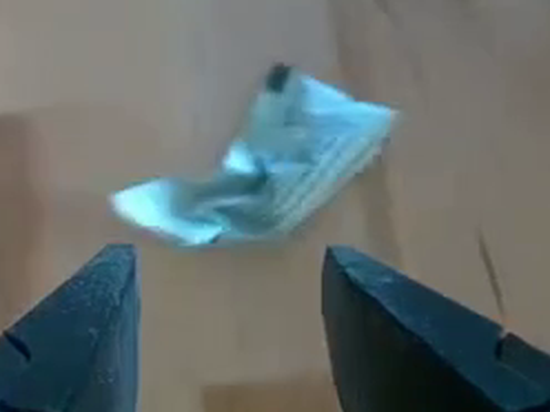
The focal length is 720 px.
**How far does the point at 358,100 lie from the point of view of this shot in centimetres? Number only.**
15.9

**Determine whether the point at 23,302 is positioned at a distance of less than 30 cm from the camera.**
yes

**Using depth, how far is the point at 358,100 from the point at 493,262 in centimetres? Number only.**
4.3

**If I drew a straight line from the point at 293,138 to the point at 435,231, how long would it be in centimetres? Number only.**
3.5

**what is distance of the point at 435,231 to the camera
Give it in centimetres. Number only.**
15.6

